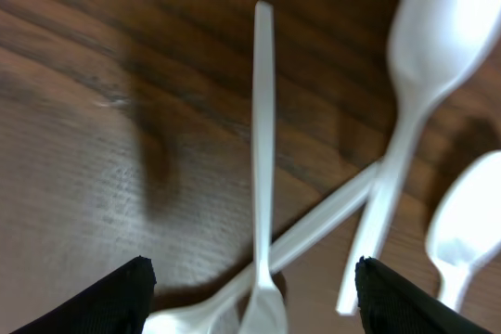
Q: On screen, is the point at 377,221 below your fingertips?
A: No.
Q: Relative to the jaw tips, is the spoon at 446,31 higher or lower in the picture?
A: In the picture, the spoon at 446,31 appears higher than the jaw tips.
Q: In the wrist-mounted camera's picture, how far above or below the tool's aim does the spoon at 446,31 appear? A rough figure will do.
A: Go 3 inches up.
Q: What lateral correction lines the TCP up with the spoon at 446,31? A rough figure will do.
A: Best guess: 3 inches to the right.
